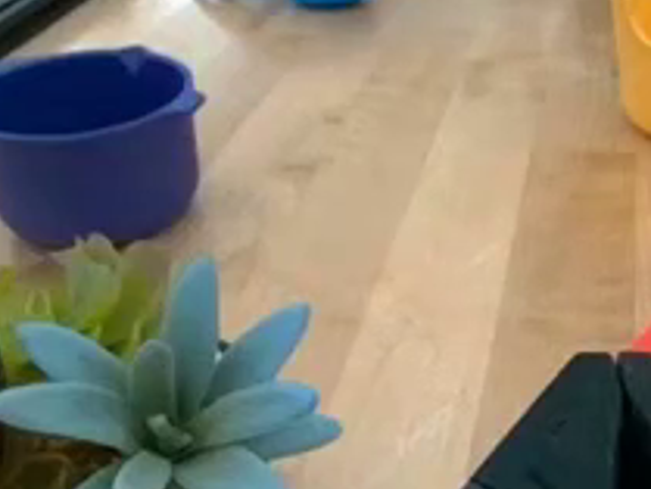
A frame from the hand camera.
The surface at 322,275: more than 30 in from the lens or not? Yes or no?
no
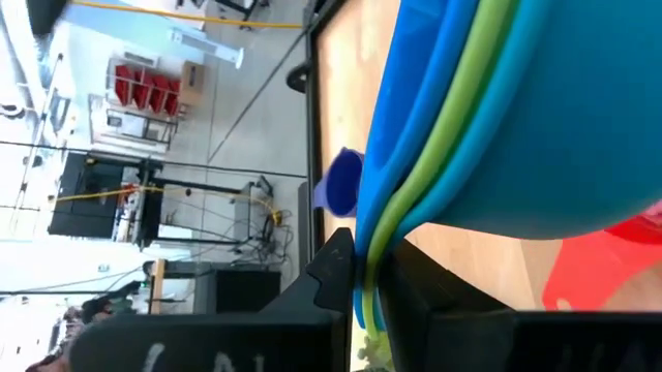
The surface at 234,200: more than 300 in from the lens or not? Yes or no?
no
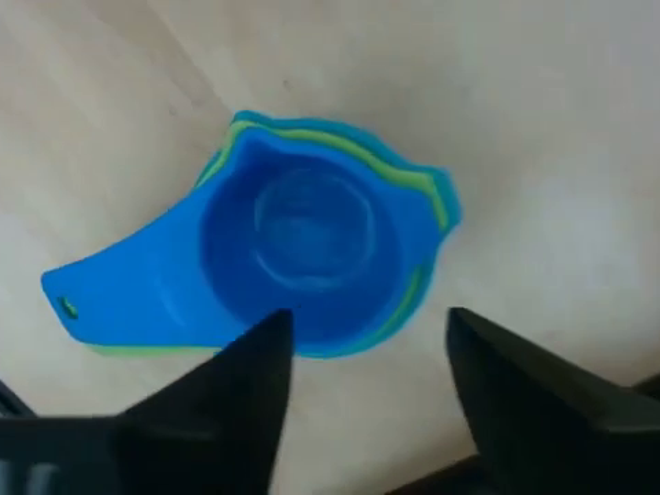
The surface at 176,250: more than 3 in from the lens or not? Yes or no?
yes
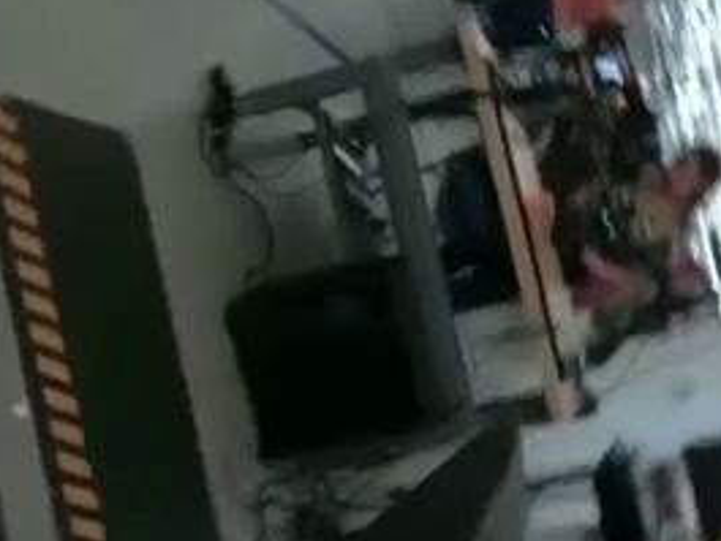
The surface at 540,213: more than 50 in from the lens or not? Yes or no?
yes
